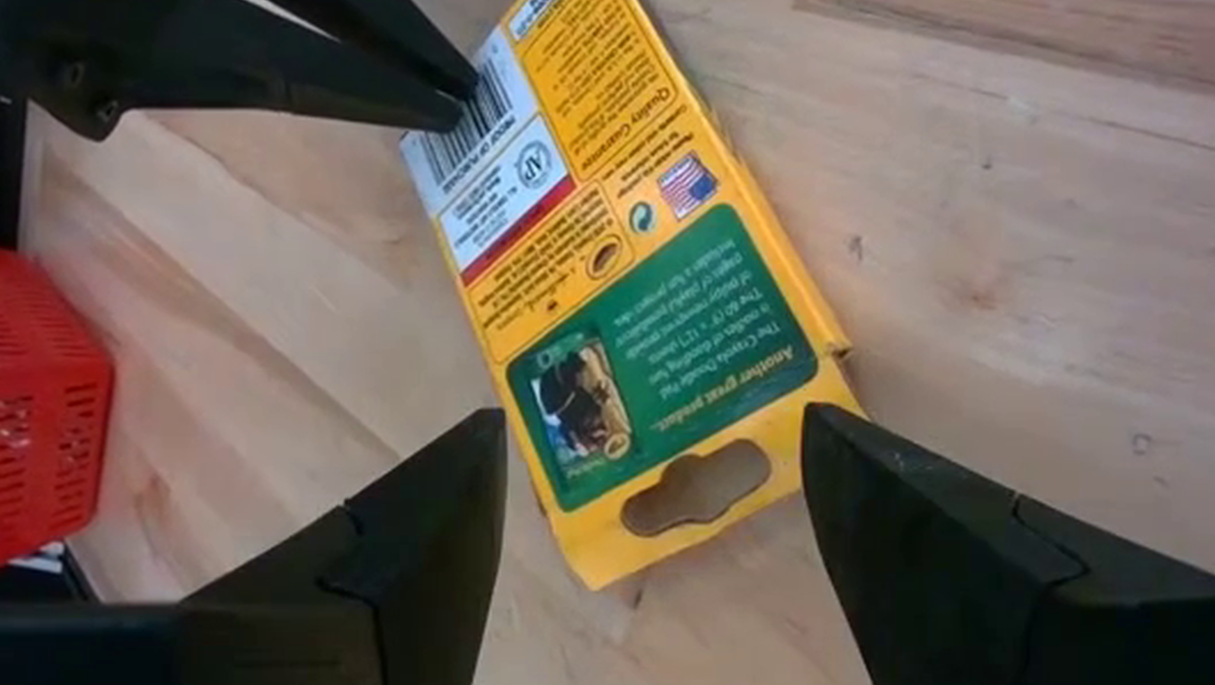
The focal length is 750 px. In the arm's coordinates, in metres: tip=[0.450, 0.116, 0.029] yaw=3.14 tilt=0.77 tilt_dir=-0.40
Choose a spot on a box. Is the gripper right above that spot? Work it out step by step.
Box: at (660, 334)
Spot straight below the gripper: (747, 421)
Offset right in the picture: about -0.018 m
Offset up in the picture: about 0.014 m
Picture right, in the arm's axes = (cos(yaw), sin(yaw)) = (cos(3.14), sin(3.14)) = (-1.000, 0.002)
Picture up, in the arm's axes = (-sin(yaw), cos(yaw)) = (-0.002, -1.000)
Move = offset right * picture right + offset up * picture up = -0.018 * (-1.000, 0.002) + 0.014 * (-0.002, -1.000) = (0.018, -0.014) m
Target = tip + move = (0.450, 0.116) + (0.018, -0.014) = (0.468, 0.102) m
Length of the move = sqrt(0.018^2 + (-0.014)^2) = 0.023 m
Lined up (within 0.02 m)? 0.023 >= 0.02, so no
